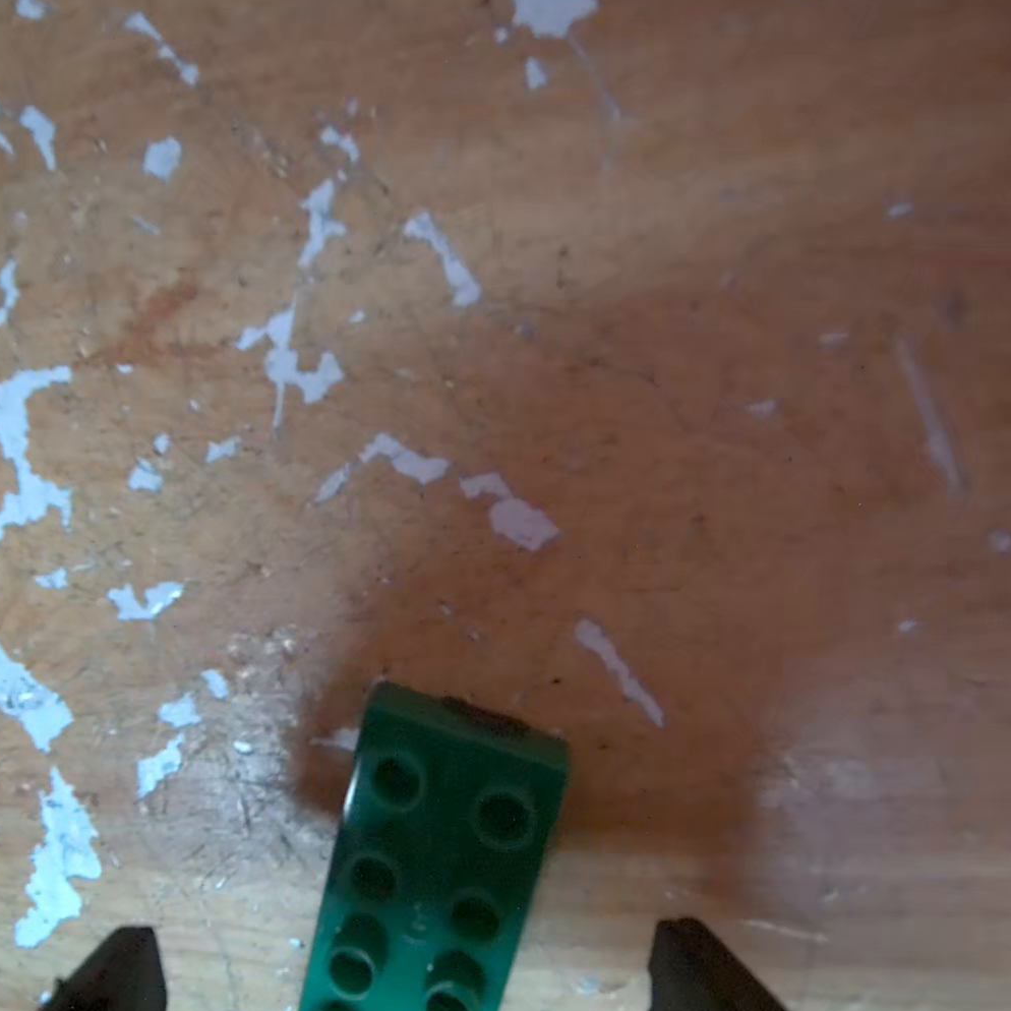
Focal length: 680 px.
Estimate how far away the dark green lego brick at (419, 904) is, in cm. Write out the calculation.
Actual size ≈ 3.0 cm
Edge pixels: (327, 877), (520, 935)
Apparent size = √((520 − 327)² + (935 − 877)²) = 202 px
Depth = focal length × actual size ÷ apparent size = 680 × 3.0 ÷ 202 = 10.1 cm
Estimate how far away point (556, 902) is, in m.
0.114
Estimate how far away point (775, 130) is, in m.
0.088
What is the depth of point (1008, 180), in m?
0.084
